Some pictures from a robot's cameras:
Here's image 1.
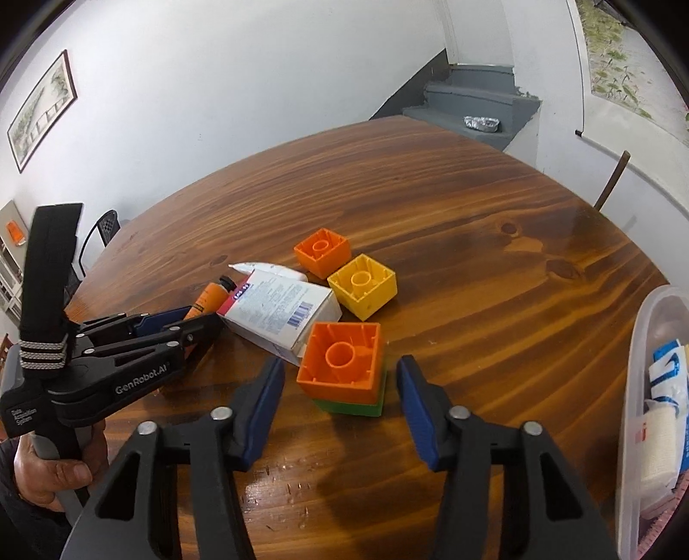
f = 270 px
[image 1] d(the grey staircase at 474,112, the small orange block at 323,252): 151.6 centimetres.
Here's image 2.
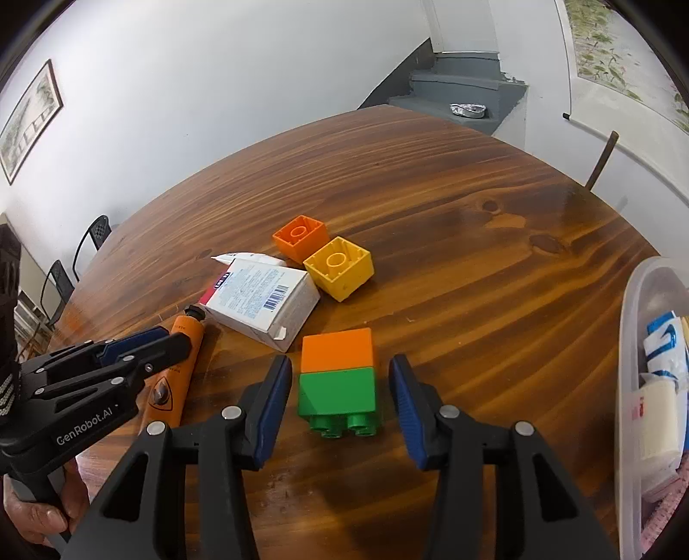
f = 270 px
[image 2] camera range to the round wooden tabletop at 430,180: 24.9 centimetres.
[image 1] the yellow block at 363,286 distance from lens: 16.2 centimetres.
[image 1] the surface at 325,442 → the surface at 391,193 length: 25.9 centimetres.
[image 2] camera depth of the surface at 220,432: 6.5 centimetres.
